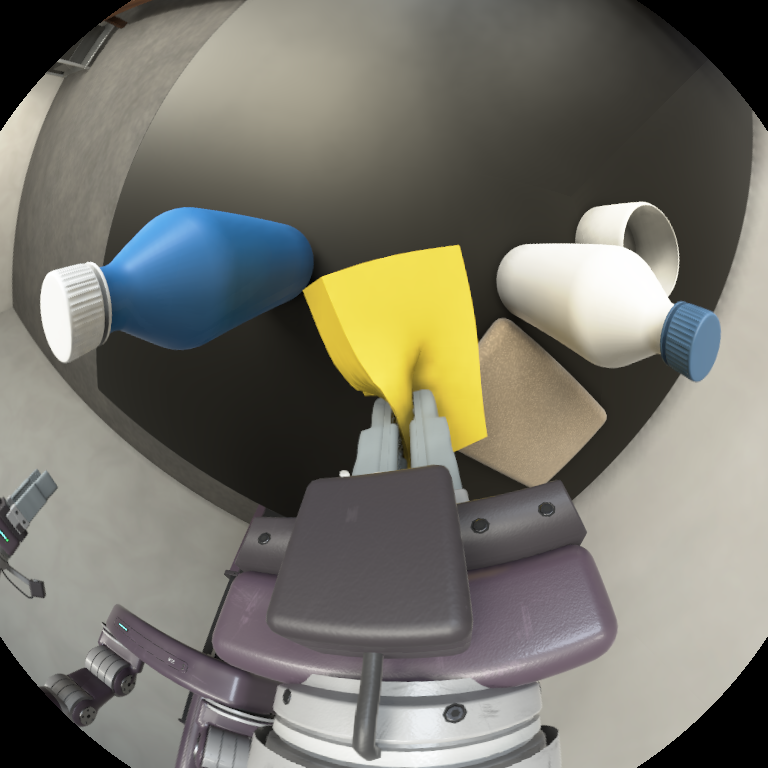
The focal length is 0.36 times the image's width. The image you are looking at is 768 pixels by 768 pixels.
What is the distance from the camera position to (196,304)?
0.10 m

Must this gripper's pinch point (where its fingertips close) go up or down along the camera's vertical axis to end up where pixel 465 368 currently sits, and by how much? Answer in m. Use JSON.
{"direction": "up", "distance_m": 0.026}

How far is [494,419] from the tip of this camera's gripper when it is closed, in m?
0.16

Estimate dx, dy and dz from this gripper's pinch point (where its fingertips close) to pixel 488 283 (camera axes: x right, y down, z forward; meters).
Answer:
(0.087, -0.114, 0.085)

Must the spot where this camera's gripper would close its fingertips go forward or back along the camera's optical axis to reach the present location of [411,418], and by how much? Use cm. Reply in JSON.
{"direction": "back", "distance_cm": 2.1}

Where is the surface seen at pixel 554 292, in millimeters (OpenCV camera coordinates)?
(102, -55, 138)

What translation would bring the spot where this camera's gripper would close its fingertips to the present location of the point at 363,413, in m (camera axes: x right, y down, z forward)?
(-0.037, 0.016, 0.154)

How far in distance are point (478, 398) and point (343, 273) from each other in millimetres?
106

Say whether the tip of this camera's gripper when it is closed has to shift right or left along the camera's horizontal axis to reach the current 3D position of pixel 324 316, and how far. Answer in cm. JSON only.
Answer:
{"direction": "left", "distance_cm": 4.0}

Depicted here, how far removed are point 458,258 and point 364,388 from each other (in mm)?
86

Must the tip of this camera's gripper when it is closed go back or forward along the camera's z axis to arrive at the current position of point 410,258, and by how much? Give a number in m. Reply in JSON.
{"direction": "back", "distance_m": 0.034}

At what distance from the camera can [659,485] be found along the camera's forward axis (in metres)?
0.26

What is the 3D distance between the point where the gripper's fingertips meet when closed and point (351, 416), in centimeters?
16.6

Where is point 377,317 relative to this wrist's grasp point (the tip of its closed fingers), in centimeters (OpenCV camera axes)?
(-1.6, -4.6, -3.8)

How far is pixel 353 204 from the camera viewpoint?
0.21 metres

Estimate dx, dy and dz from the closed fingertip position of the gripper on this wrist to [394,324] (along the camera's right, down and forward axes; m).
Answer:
(-0.009, -0.044, -0.033)

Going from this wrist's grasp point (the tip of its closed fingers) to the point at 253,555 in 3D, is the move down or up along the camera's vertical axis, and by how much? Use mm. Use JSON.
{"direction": "down", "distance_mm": 32}

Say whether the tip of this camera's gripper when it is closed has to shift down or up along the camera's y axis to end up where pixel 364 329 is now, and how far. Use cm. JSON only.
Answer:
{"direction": "up", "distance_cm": 4.0}

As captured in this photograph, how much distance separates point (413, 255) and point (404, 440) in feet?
0.29

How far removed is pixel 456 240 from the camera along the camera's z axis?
0.742 feet
